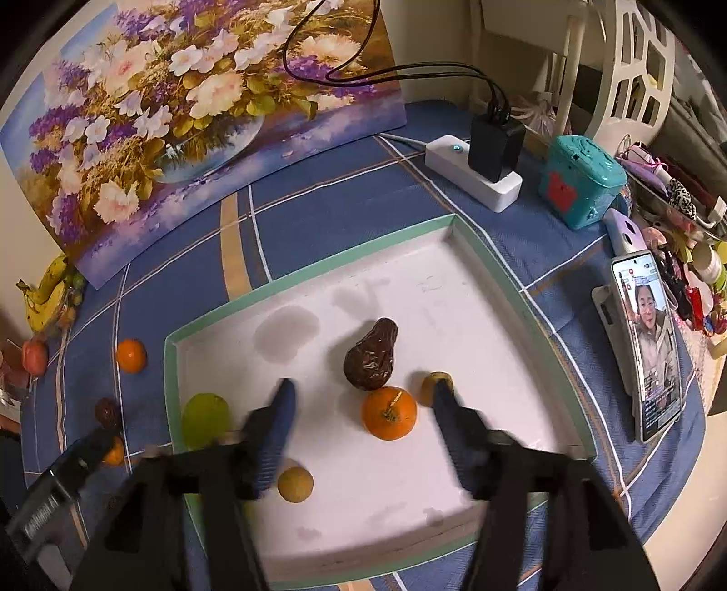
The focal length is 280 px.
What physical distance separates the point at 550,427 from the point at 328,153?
40.0 cm

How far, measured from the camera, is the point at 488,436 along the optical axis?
7.3 cm

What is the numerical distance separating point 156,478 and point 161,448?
0.717 ft

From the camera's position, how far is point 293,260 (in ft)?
0.84

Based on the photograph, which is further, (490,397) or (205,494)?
(490,397)

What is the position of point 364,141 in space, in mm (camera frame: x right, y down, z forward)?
(3, -242, 344)

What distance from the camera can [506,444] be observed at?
0.07 m

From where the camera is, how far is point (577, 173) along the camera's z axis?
186mm

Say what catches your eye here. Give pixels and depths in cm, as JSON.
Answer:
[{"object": "white green-rimmed tray", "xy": [313, 275], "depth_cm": 22.8}]

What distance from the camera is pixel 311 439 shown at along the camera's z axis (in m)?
0.19

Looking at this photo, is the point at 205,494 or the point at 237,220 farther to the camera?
the point at 237,220

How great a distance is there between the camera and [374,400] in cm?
16.8

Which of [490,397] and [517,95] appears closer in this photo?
[490,397]

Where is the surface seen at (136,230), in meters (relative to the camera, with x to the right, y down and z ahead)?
(-0.335, -0.120, 0.299)

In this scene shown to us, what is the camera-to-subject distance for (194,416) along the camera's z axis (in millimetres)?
170

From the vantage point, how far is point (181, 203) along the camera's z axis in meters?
0.31

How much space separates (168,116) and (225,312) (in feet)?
0.90

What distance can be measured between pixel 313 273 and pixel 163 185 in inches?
10.80
